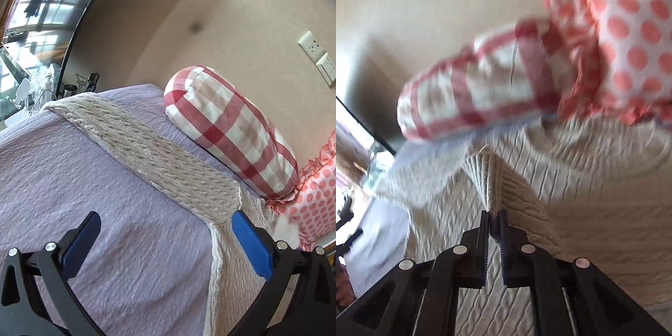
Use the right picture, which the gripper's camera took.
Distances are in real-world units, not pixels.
Q: The point at (592, 129) is how far from the point at (530, 309)? Reply in plain English.
A: The distance is about 23.4 cm.
Q: Please verify whether the lens is less than 10 cm from the point at (539, 136). Reply YES or NO.
A: NO
Q: Judging by depth only, is the point at (381, 77) nearer to the viewer than the point at (522, 222)? Reply YES or NO.
A: NO
Q: What's the depth to the point at (587, 57)? Reply in plain English.
A: Its depth is about 18.3 cm.
Q: distance the point at (522, 222) and the point at (587, 57)
Reply in plain English.
A: About 22.2 cm.
Q: Can you tell how far the point at (530, 309) is from the camera? Reply in plain English.
A: The depth is 12.8 cm.
Q: What's nearer the camera in this picture, the point at (357, 139) or the point at (592, 129)? Reply in plain English.
A: That would be the point at (592, 129).
